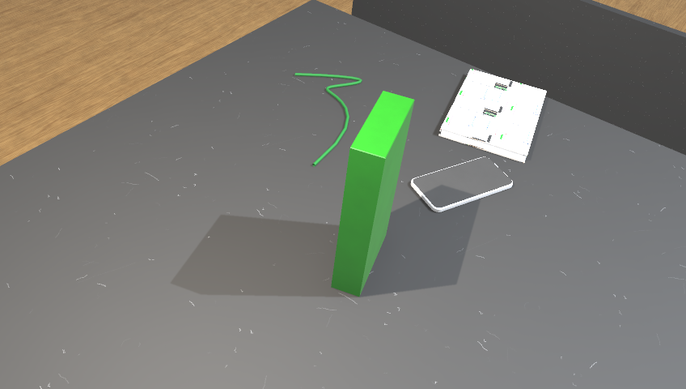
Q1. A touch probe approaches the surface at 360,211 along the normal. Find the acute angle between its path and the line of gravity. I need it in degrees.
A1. 90°

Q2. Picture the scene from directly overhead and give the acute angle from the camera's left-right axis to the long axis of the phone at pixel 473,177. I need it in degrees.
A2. 29°

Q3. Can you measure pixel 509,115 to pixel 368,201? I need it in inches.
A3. 20.0 inches

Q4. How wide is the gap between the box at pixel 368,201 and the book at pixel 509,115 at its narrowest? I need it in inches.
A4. 10.2 inches

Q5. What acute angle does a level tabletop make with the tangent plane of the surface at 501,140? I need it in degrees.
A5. 0°

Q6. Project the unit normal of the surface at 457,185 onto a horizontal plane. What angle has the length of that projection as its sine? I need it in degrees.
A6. 0°

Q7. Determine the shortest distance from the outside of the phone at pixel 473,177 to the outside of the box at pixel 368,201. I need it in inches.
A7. 3.6 inches

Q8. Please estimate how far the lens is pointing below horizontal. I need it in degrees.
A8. 43°

